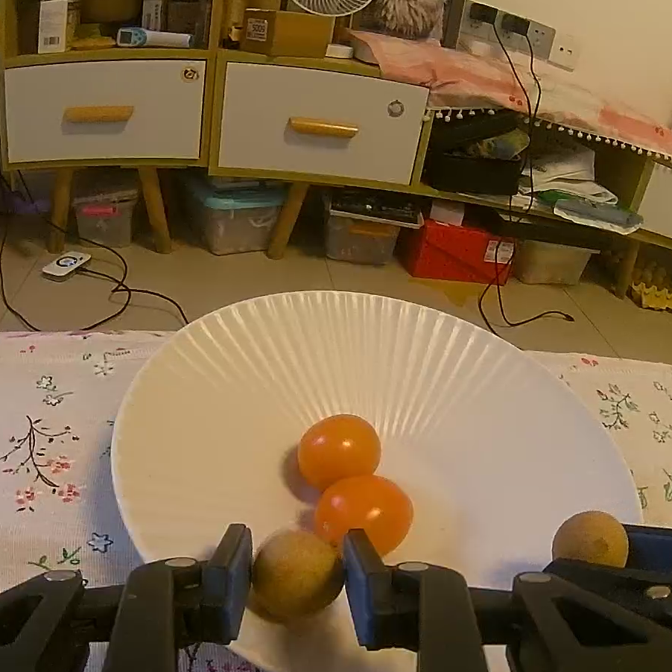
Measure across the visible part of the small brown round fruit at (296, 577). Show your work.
Actual size: about 2.5 cm
Opposite edges: (292, 621), (302, 530)
Size in the image = sqrt((302 - 292)^2 + (621 - 530)^2) = 92 px
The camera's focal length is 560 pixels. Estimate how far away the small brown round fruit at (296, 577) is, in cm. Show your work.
Distance = focal length * actual size / size in the image = 560 * 2.5 / 92 = 15.2 cm
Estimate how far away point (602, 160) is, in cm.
103.1
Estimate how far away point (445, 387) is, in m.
0.265
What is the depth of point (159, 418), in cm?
20.3
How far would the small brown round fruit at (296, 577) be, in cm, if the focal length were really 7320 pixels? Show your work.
Distance = focal length * actual size / size in the image = 7320 * 2.5 / 92 = 198.9 cm
